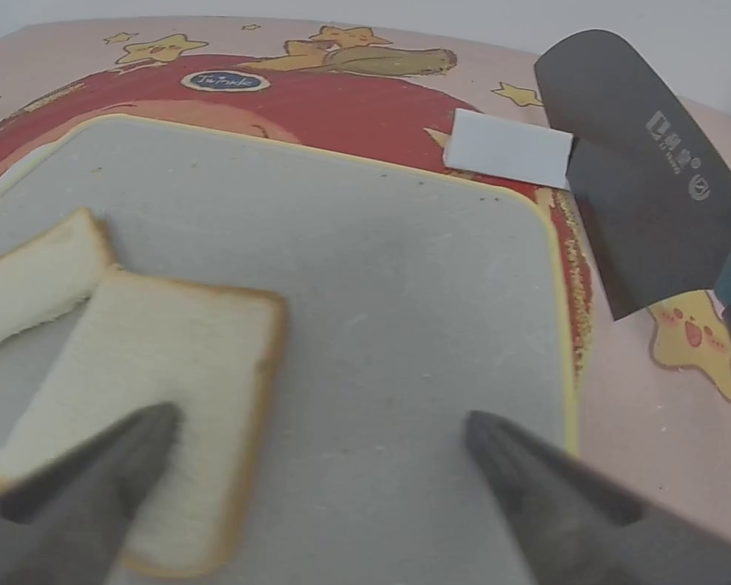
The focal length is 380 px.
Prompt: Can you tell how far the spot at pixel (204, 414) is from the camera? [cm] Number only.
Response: 9.4

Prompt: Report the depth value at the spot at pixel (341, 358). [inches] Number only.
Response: 4.4

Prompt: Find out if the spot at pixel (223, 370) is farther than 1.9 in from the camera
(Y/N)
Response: Y

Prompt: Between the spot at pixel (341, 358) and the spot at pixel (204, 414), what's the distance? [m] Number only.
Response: 0.041

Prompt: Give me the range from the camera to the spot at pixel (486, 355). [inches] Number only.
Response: 4.7

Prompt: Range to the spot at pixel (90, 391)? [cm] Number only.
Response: 8.9

